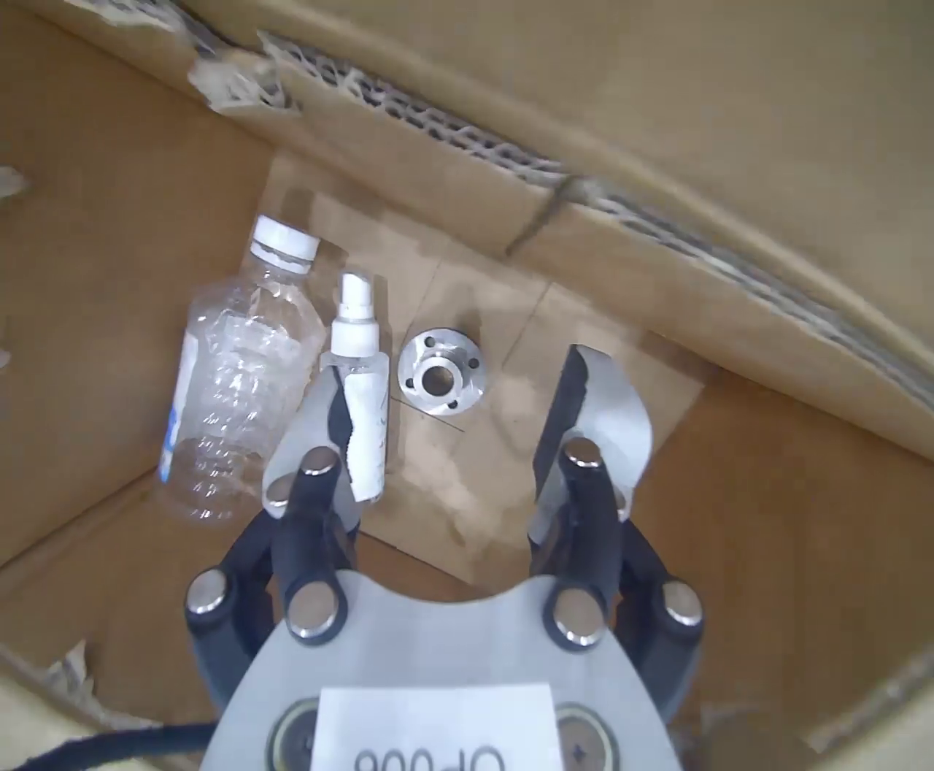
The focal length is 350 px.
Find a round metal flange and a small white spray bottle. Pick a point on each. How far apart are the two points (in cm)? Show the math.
Round metal flange: pixel (442, 370), depth ≈ 21.3 cm
Small white spray bottle: pixel (361, 365), depth ≈ 19.4 cm
Difference in the image plane ≈ 4.4 cm
Depth difference = 21.3 - 19.4 = 1.9 cm
Straight-line distance = √(difference in the image plane² + depth difference²) = √(4.4² + 1.9²) = 4.8 cm
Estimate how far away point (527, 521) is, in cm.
24.4
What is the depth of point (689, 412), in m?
0.208
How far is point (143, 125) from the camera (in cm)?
12.2
